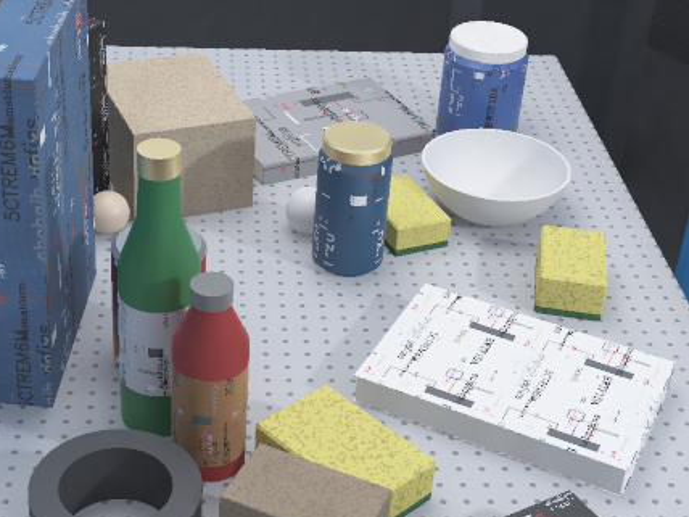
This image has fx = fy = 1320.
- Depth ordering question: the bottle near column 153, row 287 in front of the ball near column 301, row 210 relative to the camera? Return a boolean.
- True
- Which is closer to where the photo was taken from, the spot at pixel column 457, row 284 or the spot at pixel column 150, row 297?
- The spot at pixel column 150, row 297
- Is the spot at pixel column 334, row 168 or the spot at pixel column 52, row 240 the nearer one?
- The spot at pixel column 52, row 240
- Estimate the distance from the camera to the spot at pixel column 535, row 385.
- 103.3 cm
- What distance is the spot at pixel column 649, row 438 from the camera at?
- 103.2 cm
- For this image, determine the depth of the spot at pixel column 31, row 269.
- 93.7 cm
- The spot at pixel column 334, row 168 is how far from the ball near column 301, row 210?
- 10.0 cm
